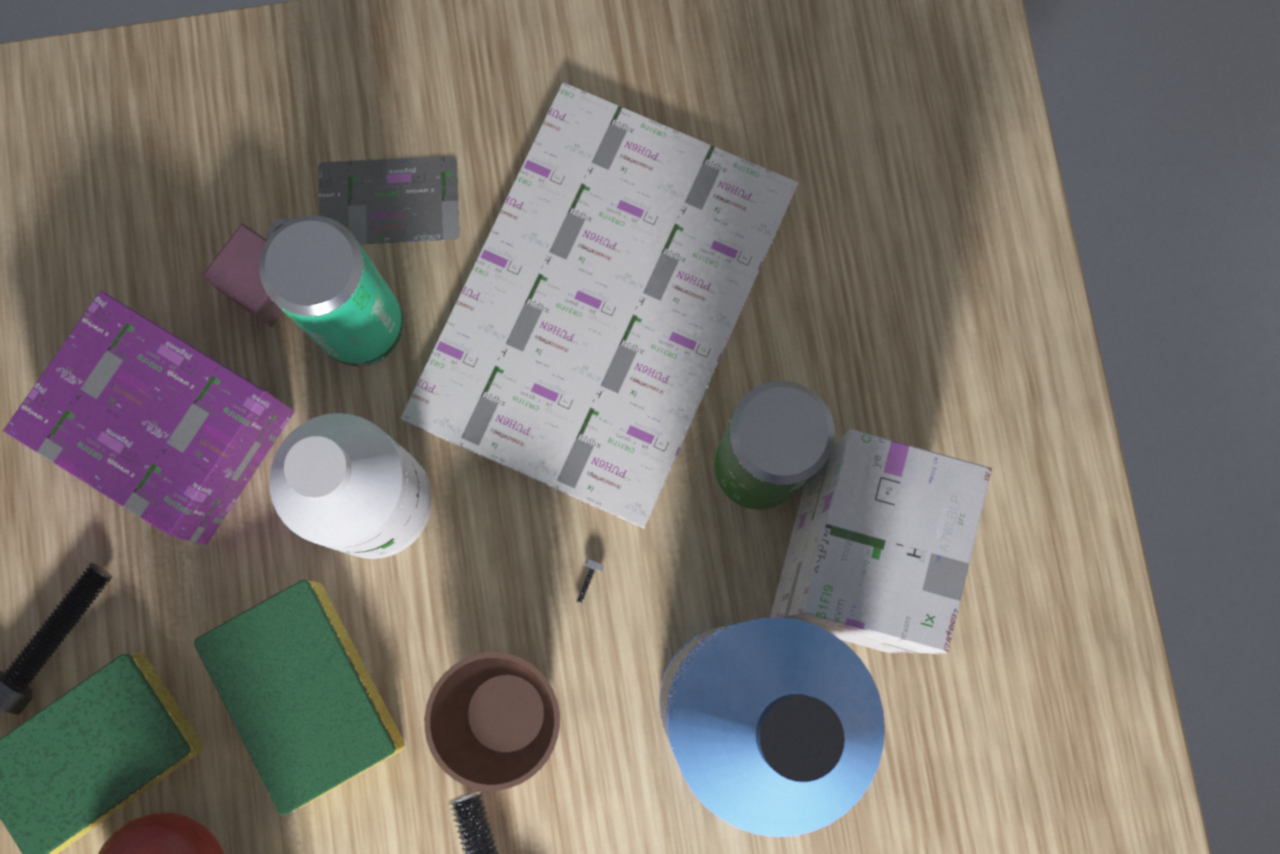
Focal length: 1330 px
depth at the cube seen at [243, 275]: 77.5 centimeters
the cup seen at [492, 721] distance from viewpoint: 76.9 centimeters
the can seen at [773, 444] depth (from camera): 66.5 centimeters
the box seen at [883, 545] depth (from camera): 63.5 centimeters
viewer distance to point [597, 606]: 78.4 centimeters
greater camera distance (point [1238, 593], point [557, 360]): point [1238, 593]
